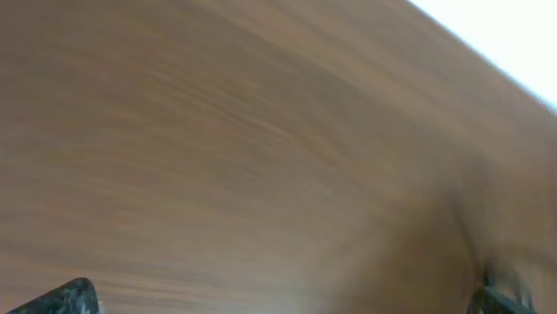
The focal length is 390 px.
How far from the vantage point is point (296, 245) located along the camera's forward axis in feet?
1.23

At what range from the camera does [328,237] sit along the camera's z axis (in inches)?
15.52

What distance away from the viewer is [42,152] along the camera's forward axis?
0.29m

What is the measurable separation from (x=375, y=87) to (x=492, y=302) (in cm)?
38.6

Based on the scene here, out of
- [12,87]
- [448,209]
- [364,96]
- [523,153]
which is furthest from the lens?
[523,153]

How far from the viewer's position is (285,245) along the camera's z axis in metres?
0.37

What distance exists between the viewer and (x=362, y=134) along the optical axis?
1.414 ft

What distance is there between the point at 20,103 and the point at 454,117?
0.48 metres

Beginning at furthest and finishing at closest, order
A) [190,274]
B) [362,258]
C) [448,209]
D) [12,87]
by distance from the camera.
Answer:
[448,209]
[362,258]
[190,274]
[12,87]

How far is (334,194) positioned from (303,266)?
0.08 metres

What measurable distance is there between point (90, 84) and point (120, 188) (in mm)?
85

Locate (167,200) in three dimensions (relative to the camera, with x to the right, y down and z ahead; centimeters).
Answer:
(-9.2, 3.7, 32.4)

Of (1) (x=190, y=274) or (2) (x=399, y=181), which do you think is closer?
(1) (x=190, y=274)

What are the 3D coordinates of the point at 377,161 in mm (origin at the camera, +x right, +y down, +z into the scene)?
(113, 6, 437)

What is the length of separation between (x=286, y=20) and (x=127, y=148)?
0.675ft

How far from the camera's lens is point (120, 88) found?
31.7 cm

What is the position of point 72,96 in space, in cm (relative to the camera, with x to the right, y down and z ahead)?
(-15.8, -4.6, 30.0)

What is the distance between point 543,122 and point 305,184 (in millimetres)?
473

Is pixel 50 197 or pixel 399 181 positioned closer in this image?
pixel 50 197

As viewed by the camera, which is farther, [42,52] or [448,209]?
[448,209]

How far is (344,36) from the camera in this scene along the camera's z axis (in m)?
0.43

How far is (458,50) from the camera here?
1.732 feet

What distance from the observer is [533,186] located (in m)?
0.58
